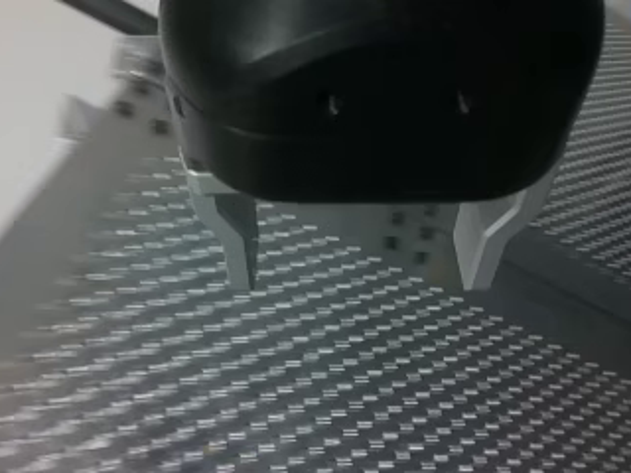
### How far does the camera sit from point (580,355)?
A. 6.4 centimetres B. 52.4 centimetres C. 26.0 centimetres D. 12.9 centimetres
B. 52.4 centimetres

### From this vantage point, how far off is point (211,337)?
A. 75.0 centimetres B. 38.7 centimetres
B. 38.7 centimetres

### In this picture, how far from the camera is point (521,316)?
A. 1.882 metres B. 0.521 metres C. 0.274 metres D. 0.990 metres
B. 0.521 metres

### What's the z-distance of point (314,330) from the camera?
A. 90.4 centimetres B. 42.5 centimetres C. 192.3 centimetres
B. 42.5 centimetres

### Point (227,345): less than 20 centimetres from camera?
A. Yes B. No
B. No

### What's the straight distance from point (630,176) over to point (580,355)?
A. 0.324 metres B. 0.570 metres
A. 0.324 metres

